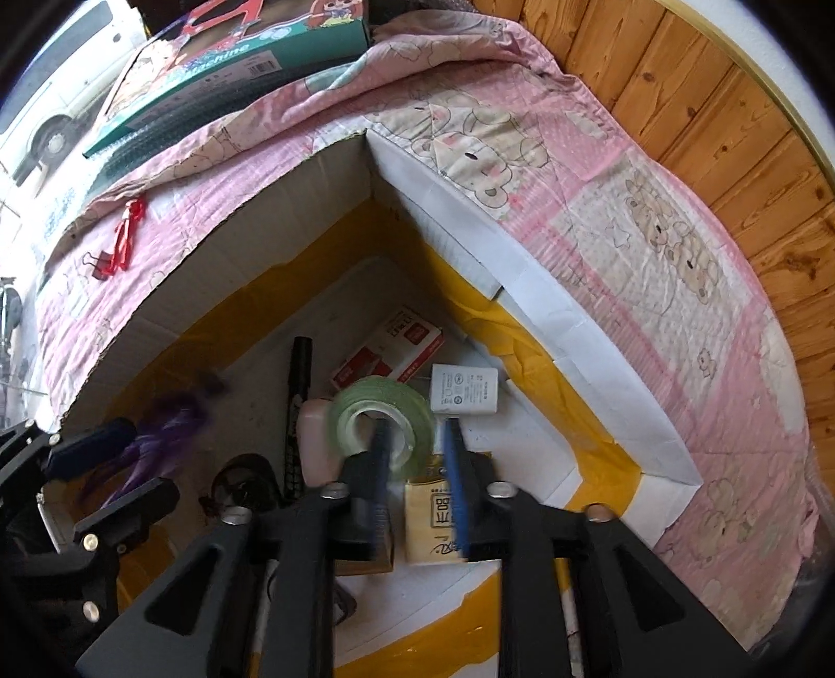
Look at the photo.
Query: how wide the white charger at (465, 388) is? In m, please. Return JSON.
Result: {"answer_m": 0.043}
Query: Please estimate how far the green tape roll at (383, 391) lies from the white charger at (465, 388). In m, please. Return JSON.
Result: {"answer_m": 0.078}
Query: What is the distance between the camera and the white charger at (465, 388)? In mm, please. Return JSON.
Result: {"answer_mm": 195}
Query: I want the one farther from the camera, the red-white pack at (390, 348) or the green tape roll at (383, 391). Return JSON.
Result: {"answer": "red-white pack"}
